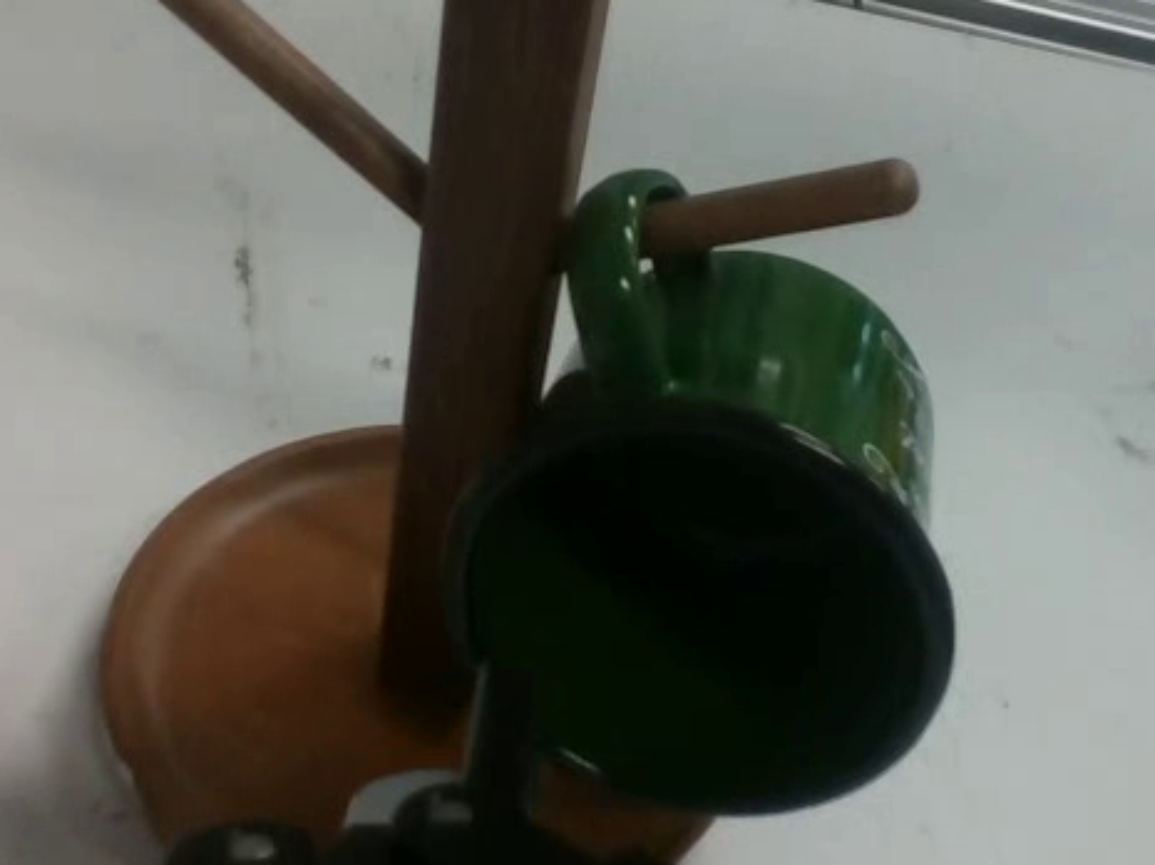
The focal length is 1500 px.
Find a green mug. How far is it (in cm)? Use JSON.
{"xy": [706, 567], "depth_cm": 32.9}
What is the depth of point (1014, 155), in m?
0.616
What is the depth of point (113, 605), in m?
0.347
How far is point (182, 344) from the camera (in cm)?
44.7
